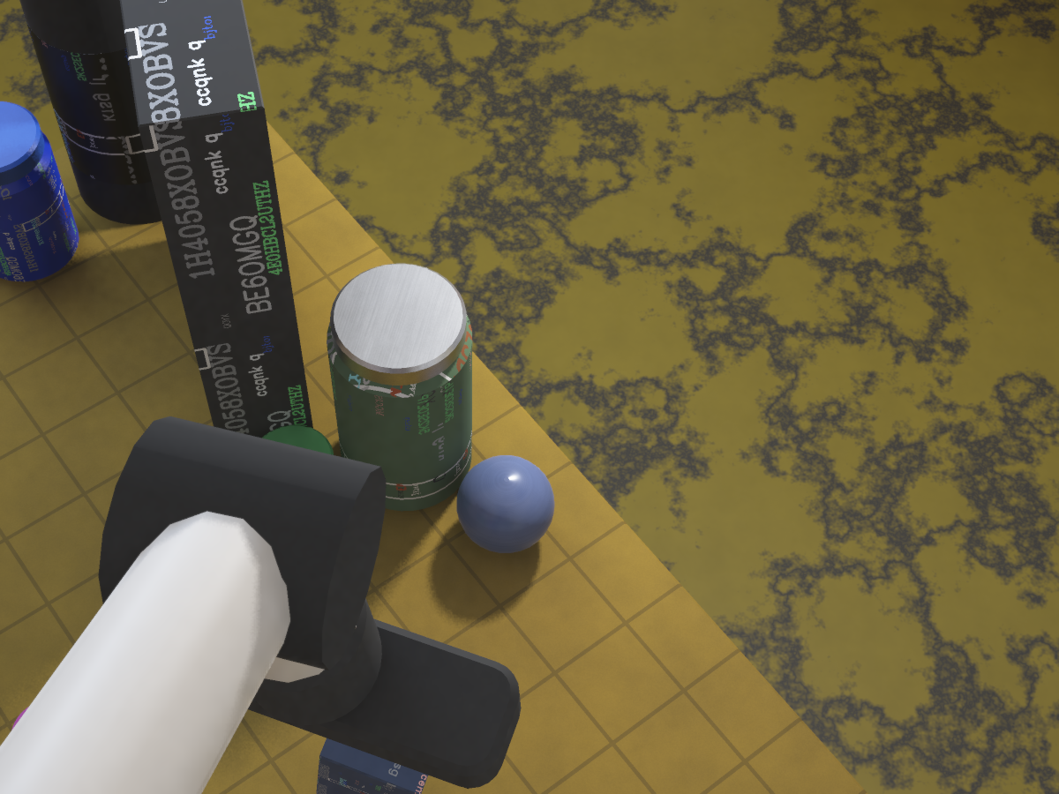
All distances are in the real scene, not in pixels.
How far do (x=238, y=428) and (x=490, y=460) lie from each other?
144 mm

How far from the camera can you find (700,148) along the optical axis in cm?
205.1

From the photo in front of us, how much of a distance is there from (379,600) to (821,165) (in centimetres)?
129.3

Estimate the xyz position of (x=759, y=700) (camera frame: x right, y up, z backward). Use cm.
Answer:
(12.7, -16.9, -88.0)

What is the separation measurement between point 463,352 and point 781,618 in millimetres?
935

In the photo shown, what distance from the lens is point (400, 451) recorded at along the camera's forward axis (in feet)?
2.871

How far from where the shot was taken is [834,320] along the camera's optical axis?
1.907 metres

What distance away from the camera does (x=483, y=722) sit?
527mm

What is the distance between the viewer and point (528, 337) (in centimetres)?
187.8

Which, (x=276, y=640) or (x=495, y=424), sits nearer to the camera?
(x=276, y=640)

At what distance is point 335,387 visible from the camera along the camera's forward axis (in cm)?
85.9

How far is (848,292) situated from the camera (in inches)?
76.02

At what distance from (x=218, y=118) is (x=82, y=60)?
26.9cm

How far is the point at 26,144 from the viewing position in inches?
37.12

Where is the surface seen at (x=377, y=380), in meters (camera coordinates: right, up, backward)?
(-0.079, 0.008, -0.824)

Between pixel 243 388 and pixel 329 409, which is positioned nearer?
pixel 243 388

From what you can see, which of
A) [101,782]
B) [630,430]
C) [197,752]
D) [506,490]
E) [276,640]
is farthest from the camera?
[630,430]
